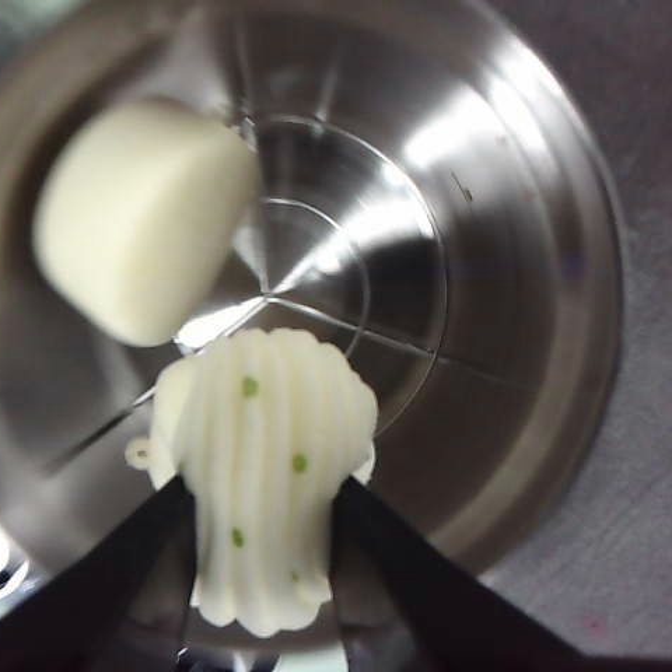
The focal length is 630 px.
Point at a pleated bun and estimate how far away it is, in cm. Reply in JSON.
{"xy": [261, 461], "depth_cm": 10.6}
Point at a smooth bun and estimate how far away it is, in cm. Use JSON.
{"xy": [143, 216], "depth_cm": 14.8}
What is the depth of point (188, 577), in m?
0.108
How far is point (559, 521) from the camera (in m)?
0.280
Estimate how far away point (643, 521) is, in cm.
27.8
